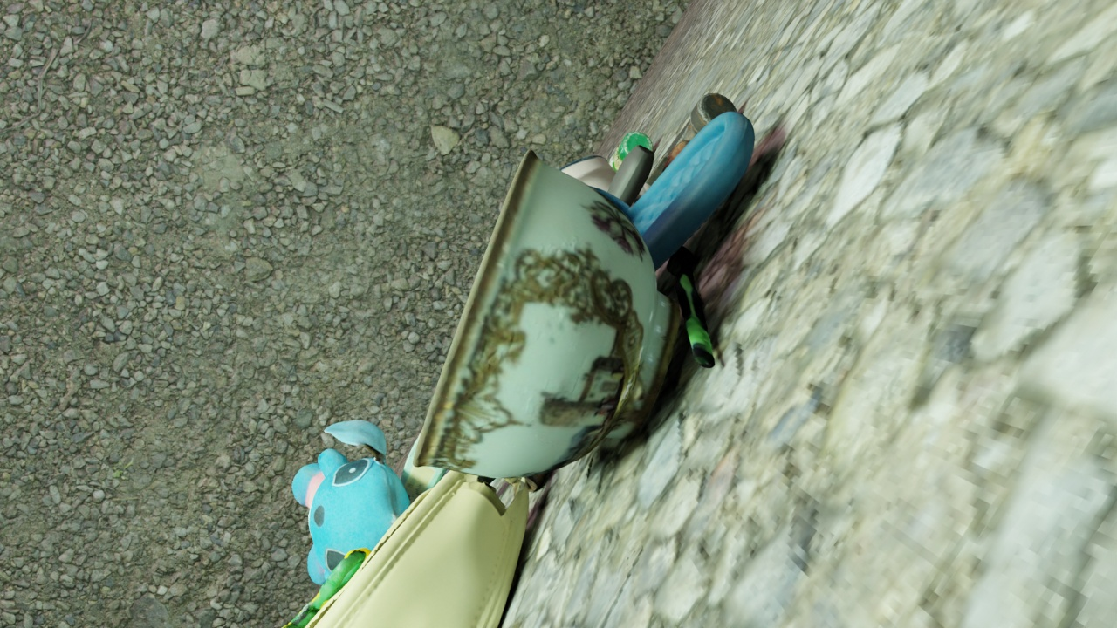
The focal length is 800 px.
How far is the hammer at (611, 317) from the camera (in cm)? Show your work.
Opposite edges: (744, 115), (459, 467)
True size parallel to the image plane ~ 33.3 cm
Apparent size = sqrt((744 - 459)**2 + (467 - 115)**2) = 453 px
Distance = focal length * true size / apparent size = 800 * 33.3 / 453 = 58.8 cm
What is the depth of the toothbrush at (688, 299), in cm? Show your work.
Opposite edges: (681, 247), (704, 367)
True size parallel to the image plane ~ 6.3 cm
Apparent size = sqrt((704 - 681)**2 + (367 - 247)**2) = 122 px
Distance = focal length * true size / apparent size = 800 * 6.3 / 122 = 41.3 cm
